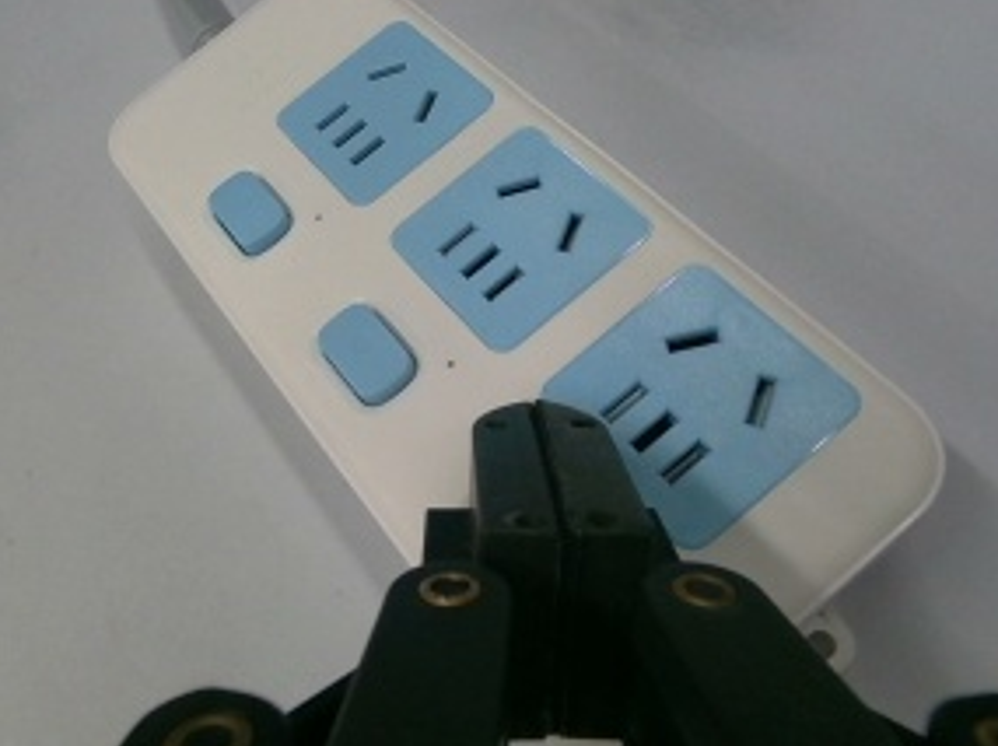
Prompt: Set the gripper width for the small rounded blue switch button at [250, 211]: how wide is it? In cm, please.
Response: 1.2 cm

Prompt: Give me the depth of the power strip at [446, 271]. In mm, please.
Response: 131 mm

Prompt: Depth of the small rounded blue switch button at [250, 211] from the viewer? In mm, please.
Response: 145 mm

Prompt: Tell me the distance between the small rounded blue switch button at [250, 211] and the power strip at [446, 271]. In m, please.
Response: 0.043 m

